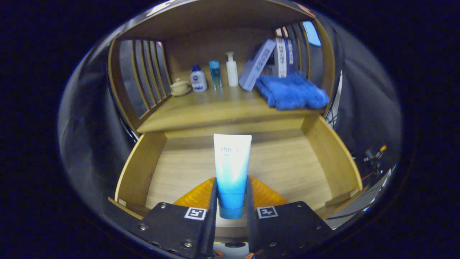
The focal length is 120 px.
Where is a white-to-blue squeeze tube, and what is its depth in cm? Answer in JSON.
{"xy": [231, 165], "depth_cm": 11.9}
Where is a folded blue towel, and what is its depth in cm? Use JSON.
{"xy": [293, 91], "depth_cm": 22.4}
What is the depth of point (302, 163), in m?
0.272
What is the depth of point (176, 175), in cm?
27.4
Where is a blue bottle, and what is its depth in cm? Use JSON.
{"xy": [215, 75], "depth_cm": 41.4}
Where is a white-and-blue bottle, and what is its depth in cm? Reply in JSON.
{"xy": [198, 79], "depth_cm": 40.2}
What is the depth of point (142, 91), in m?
0.272
